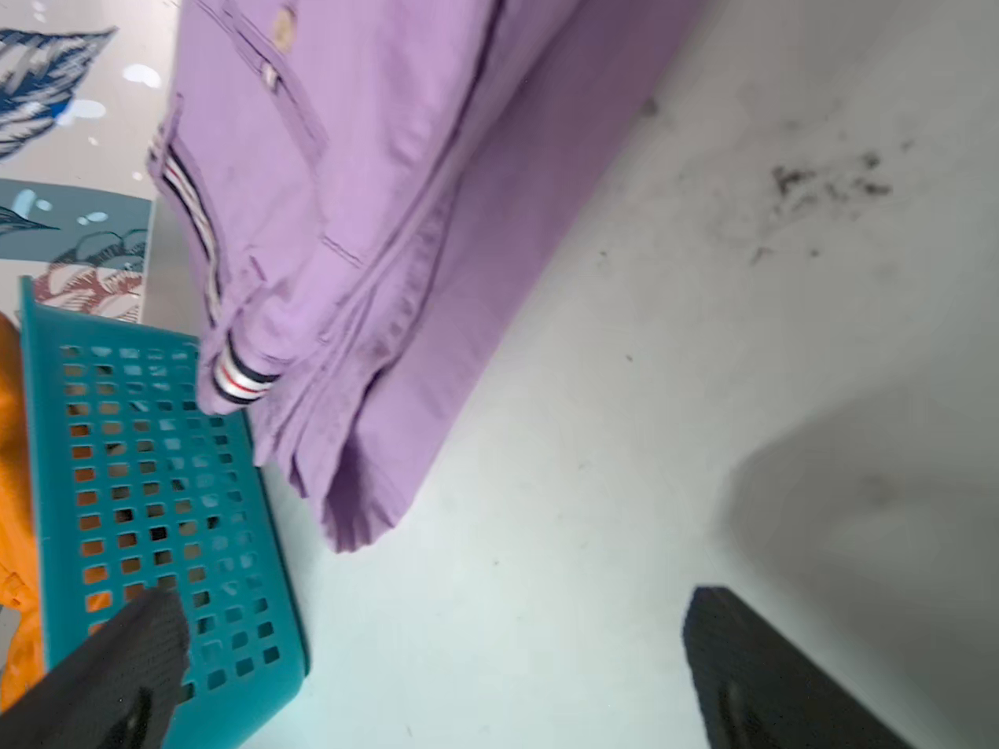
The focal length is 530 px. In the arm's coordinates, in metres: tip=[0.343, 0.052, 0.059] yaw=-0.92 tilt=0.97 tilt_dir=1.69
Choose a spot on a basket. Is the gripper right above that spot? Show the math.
Basket: at (152, 514)
Where the gripper would land: (603, 533)
Gap right in the image ~ -0.195 m
Gap up in the image ~ -0.041 m (as if seen from straight overhead; perspective puts the point's pixel above the landing spot)
Image right, in the arm's axes = (cos(yaw), sin(yaw)) = (cos(-0.92), sin(-0.92)) = (0.606, -0.796)
Image up, in the arm's axes = (-sin(yaw), cos(yaw)) = (0.796, 0.606)
Move = gap right * image right + gap up * image up = -0.195 * (0.606, -0.796) + (-0.041) * (0.796, 0.606) = (-0.151, 0.130) m
New position = tip + move = (0.343, 0.052) + (-0.151, 0.130) = (0.192, 0.182) m
Distance to move = sqrt((-0.151)**2 + 0.130**2) = 0.199 m
Lined up (within 0.02 m)? 0.199 >= 0.02, so no
